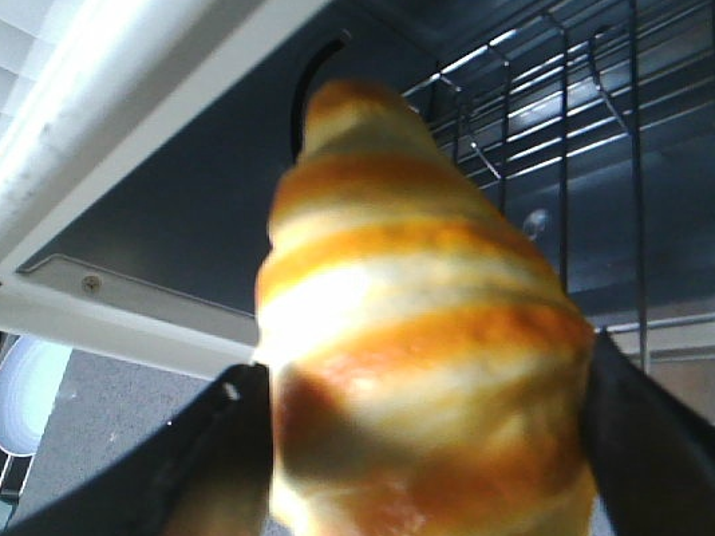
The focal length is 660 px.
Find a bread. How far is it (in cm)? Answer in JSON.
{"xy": [425, 346], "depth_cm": 10.5}
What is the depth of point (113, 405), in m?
0.668
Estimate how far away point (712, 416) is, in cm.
17.4
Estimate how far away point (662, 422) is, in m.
0.088
